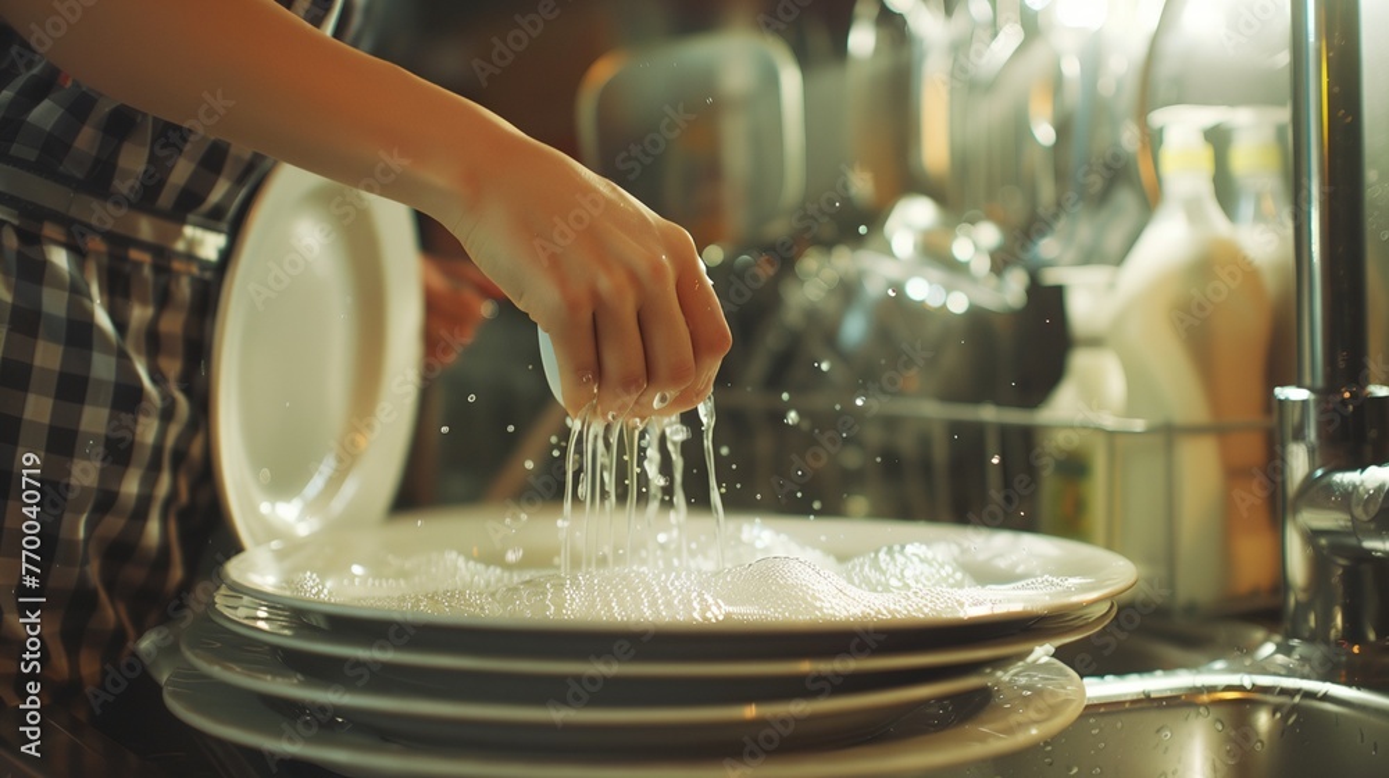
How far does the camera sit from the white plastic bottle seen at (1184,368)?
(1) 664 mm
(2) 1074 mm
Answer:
1
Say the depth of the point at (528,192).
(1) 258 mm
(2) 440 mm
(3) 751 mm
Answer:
2
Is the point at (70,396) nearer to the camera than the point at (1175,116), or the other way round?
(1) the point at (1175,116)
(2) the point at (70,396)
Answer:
2
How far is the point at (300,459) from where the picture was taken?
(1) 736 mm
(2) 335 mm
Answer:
1
